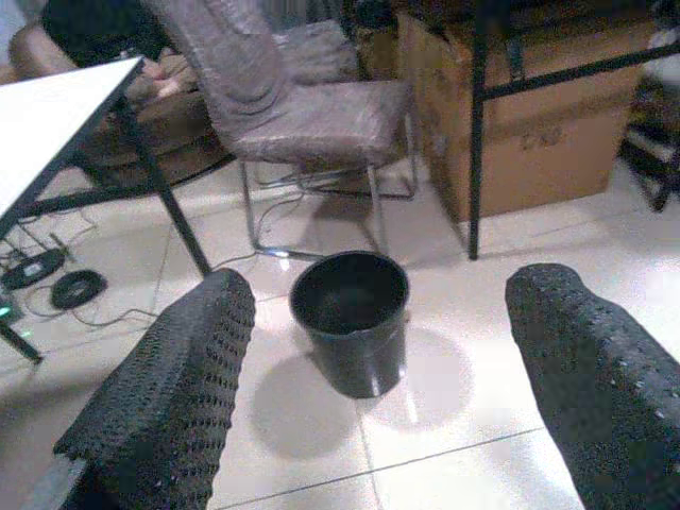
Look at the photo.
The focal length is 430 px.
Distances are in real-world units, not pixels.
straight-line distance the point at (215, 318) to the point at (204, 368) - 1 cm
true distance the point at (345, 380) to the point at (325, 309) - 17 cm
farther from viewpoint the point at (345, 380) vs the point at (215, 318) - the point at (345, 380)
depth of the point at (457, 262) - 117 cm
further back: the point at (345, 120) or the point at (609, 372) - the point at (345, 120)
